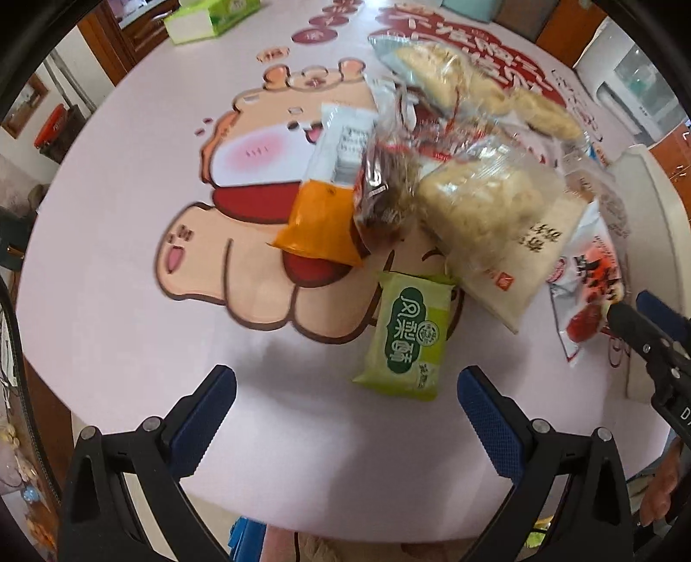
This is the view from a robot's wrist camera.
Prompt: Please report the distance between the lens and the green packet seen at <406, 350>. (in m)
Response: 0.129 meters

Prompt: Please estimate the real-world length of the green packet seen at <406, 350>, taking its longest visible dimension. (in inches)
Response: 2.4 inches

